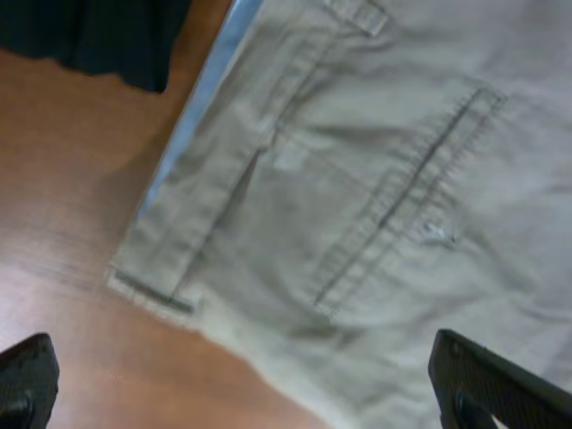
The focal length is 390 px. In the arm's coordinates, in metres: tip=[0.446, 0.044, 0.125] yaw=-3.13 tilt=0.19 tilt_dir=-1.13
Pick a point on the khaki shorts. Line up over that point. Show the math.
Khaki shorts: pixel (390, 204)
Going straight down, the gripper lands at: (264, 209)
Error right in the image ≈ 0.071 m
Error up in the image ≈ 0.004 m
Image right, in the arm's axes = (cos(yaw), sin(yaw)) = (cos(-3.13), sin(-3.13)) = (-1.000, -0.012)
Image up, in the arm's axes = (-sin(yaw), cos(yaw)) = (0.012, -1.000)
Move = error right · image right + error up · image up = 0.071 · (-1.000, -0.012) + 0.004 · (0.012, -1.000) = (-0.071, -0.005) m
New position = tip + move = (0.446, 0.044) + (-0.071, -0.005) = (0.375, 0.039) m
Length of the move = √((-0.071)² + (-0.005)²) = 0.071 m
Lined up before the move (within 0.02 m)? 0.071 ≥ 0.02, so no
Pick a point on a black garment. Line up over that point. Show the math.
Black garment: pixel (106, 36)
Going straight down, the gripper lands at: (264, 209)
Error right in the image ≈ -0.082 m
Error up in the image ≈ 0.091 m
Image right, in the arm's axes = (cos(yaw), sin(yaw)) = (cos(-3.13), sin(-3.13)) = (-1.000, -0.012)
Image up, in the arm's axes = (-sin(yaw), cos(yaw)) = (0.012, -1.000)
Move = error right · image right + error up · image up = -0.082 · (-1.000, -0.012) + 0.091 · (0.012, -1.000) = (0.083, -0.090) m
New position = tip + move = (0.446, 0.044) + (0.083, -0.090) = (0.529, -0.046) m
Length of the move = √(0.083² + (-0.090)²) = 0.122 m
Lined up before the move (within 0.02 m)? 0.122 ≥ 0.02, so no
